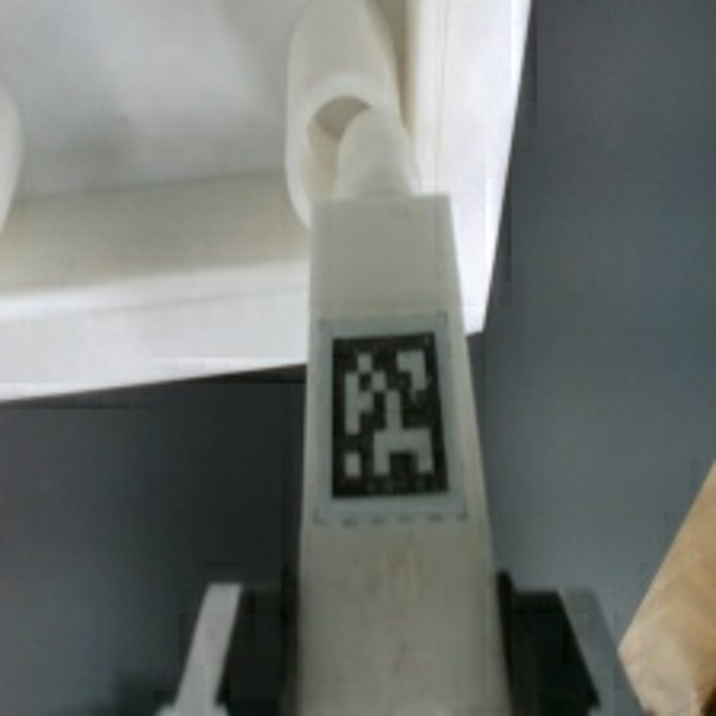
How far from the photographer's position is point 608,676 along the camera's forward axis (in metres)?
0.069

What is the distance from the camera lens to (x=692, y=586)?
210.4 cm

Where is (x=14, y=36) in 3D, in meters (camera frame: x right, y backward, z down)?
(-0.099, -0.143, -0.050)

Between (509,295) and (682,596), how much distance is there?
7.848ft

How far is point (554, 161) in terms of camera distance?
0.183 meters

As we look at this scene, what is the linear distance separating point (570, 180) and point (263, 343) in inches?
4.59

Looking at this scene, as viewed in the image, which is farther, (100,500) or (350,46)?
(100,500)

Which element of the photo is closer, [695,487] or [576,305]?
[576,305]

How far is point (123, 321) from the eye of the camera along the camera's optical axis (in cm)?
15.8

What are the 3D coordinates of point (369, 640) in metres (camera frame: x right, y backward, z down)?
(0.001, -0.072, 0.023)

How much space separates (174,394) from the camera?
221mm

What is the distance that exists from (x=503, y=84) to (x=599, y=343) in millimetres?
125

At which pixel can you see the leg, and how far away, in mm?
(388, 385), 83 mm

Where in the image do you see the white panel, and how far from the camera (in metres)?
[161,257], 0.156 metres

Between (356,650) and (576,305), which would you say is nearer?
(356,650)

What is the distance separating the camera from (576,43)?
0.536 ft

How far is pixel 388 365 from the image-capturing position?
0.275 ft

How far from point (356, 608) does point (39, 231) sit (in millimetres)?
139

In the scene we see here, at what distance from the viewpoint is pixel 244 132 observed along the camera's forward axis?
16.2 cm
